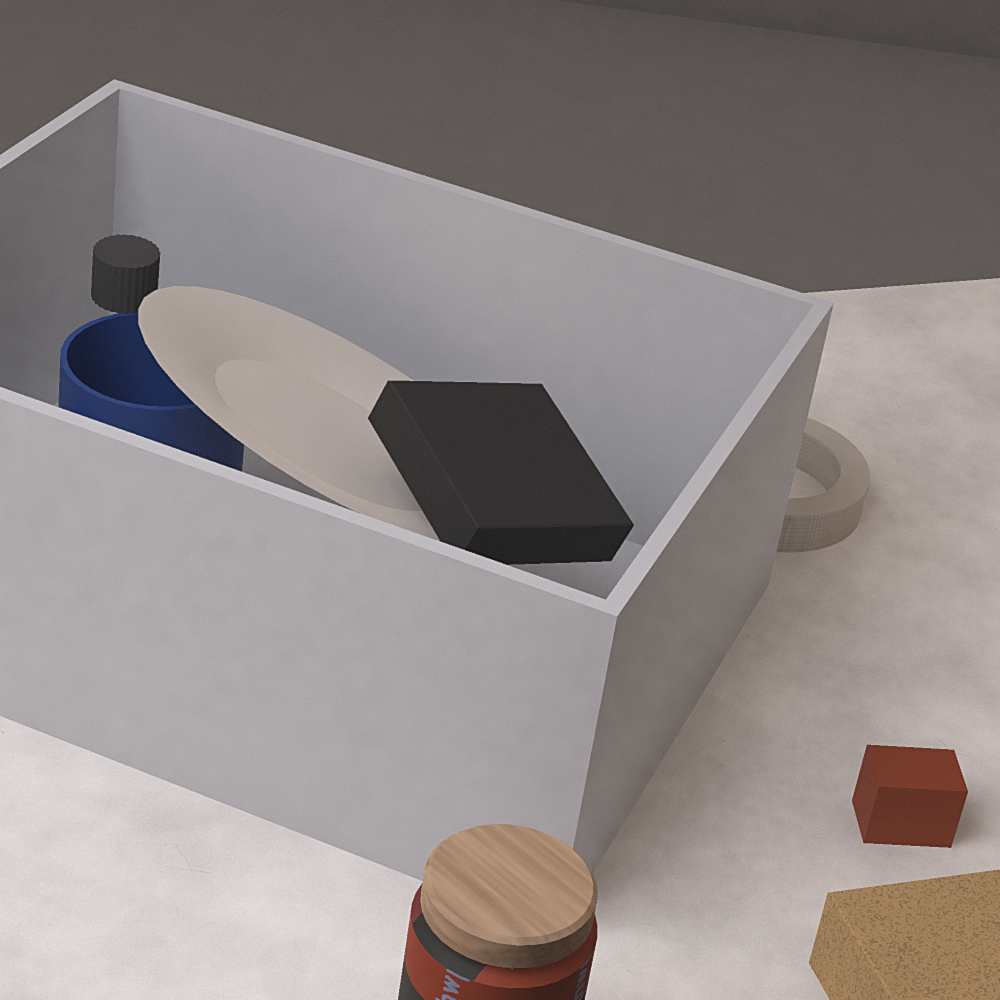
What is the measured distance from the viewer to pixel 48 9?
3.300 metres

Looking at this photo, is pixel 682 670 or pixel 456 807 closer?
pixel 456 807

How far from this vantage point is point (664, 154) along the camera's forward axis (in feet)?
10.413

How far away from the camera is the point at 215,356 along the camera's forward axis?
1.181m

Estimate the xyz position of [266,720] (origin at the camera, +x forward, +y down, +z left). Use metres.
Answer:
(1.085, 0.095, 0.101)

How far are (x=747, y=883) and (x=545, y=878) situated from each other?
243 millimetres

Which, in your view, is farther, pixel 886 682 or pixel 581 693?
pixel 886 682

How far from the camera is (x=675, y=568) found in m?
1.063

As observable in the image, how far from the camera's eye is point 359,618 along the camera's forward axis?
1.036 meters

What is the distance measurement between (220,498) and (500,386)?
18.5cm

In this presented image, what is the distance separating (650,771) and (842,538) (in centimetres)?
24.8

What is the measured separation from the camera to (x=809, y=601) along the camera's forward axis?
4.290 ft

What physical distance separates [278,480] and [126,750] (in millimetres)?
244

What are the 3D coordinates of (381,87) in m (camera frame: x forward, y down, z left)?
(3.232, -0.530, 0.152)

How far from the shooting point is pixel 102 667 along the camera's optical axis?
110.8cm

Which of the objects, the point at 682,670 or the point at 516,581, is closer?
the point at 516,581

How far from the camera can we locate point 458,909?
2.886ft
